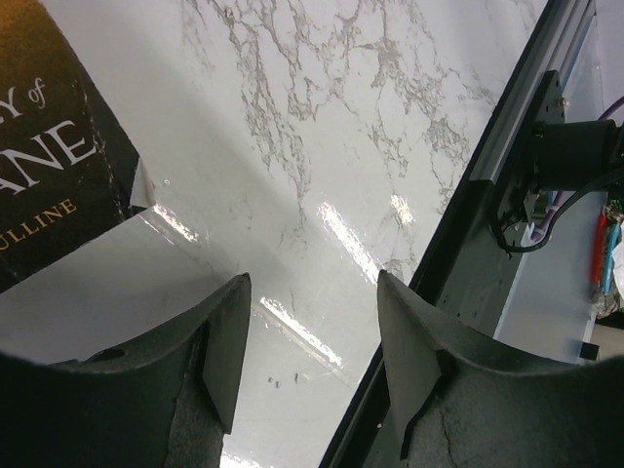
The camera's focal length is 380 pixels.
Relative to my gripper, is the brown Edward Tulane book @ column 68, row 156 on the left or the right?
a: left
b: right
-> a
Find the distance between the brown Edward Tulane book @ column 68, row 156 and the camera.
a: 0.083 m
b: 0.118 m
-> a
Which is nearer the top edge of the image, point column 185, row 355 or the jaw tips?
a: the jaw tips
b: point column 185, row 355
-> a
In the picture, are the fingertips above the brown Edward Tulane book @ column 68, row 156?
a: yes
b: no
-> b
